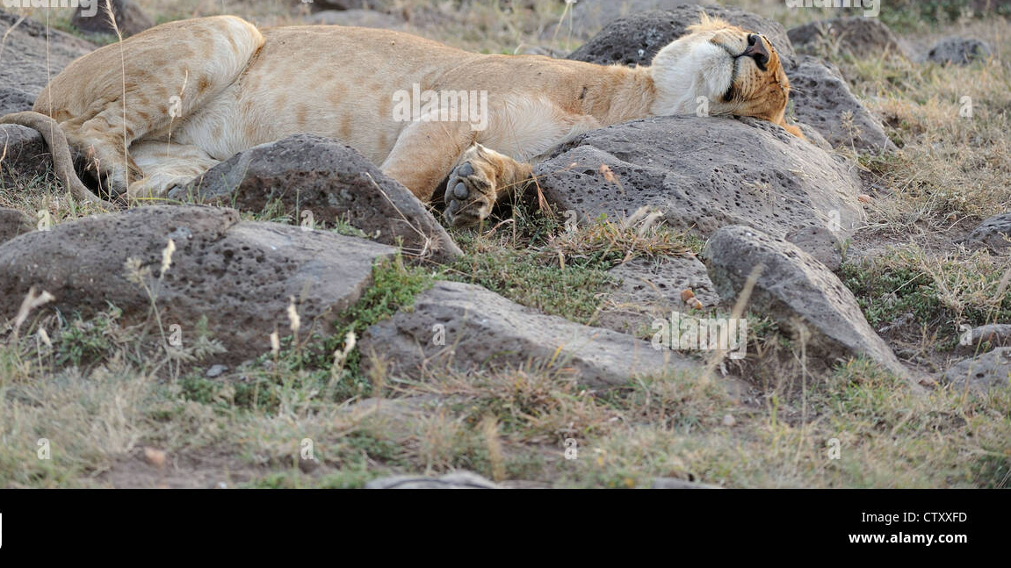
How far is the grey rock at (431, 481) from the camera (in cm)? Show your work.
Edges: (366, 483), (496, 483)
Real span ≈ 33.9 cm
Span in pixels = 496 - 366 = 130 px
Focal length ≈ 2230 px
Depth = focal length × real span / span in pixels = 2230 × 33.9 / 130 = 581.5 cm
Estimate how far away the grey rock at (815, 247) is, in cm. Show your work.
Edges: (789, 232), (840, 266)
Real span ≈ 25.3 cm
Span in pixels = √((840 - 789)² + (266 - 232)²) = 61 px
Depth = focal length × real span / span in pixels = 2230 × 25.3 / 61 = 924.9 cm
